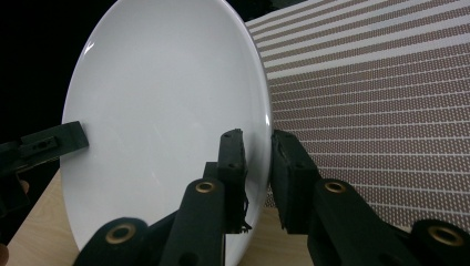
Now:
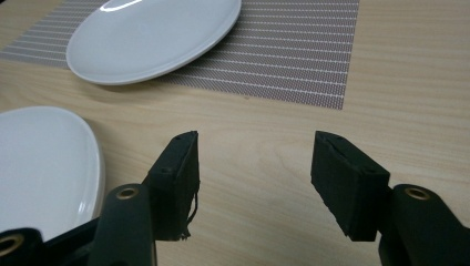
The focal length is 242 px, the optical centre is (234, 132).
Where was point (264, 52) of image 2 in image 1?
[398, 148]
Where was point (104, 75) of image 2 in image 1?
hidden
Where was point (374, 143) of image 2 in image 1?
out of view
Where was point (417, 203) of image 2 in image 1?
on the gripper
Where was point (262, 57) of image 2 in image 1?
[398, 156]
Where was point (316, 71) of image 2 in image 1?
out of view
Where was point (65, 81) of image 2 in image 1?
hidden
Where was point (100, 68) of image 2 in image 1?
hidden
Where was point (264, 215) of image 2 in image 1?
out of view
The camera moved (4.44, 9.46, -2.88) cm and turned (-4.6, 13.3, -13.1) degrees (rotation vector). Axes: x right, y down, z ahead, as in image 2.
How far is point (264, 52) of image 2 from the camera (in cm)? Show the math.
Match in image 1: (398, 148)
Lens distortion: small
Without the rotation = (398, 148) rotated by (4.6, -13.3, 13.1) degrees = (321, 154)
Parallax in y = 154 - 52 = 102 px
Pixels from centre = 154 - 132 = 22 px
Depth = (focal length * move down - pixels from centre * move ahead) / parallax = (242 * 9.46 - 22 * (-2.88)) / 102 = (2289.32 - (-63.36)) / 102 = 2352.68 / 102 = 23.1 cm
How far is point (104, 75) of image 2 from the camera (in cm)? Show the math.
Match in image 1: hidden, so can't triangulate
Estimated depth ≈ 23.0 cm
